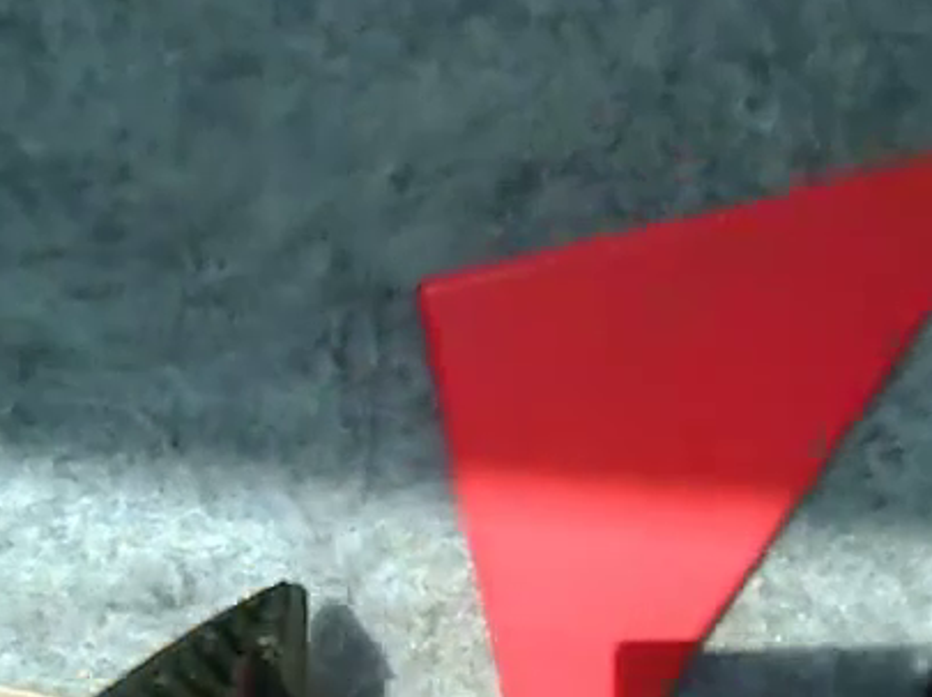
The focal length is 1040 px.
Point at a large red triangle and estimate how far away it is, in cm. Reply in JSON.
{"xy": [652, 387], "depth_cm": 11.7}
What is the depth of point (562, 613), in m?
0.121
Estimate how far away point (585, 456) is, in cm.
11.8
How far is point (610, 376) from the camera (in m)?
0.118
